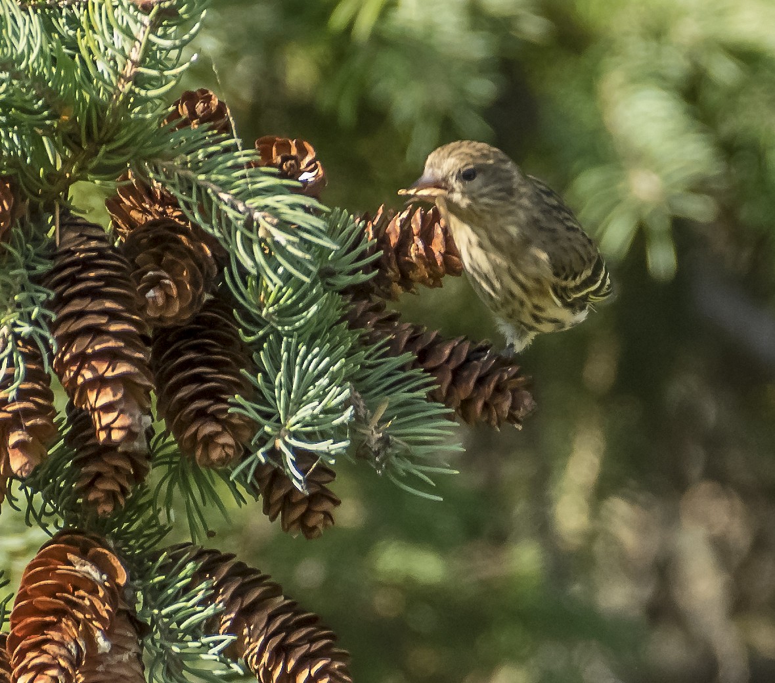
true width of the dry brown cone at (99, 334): 25 millimetres
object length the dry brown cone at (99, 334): 68 millimetres
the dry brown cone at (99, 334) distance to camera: 398 millimetres
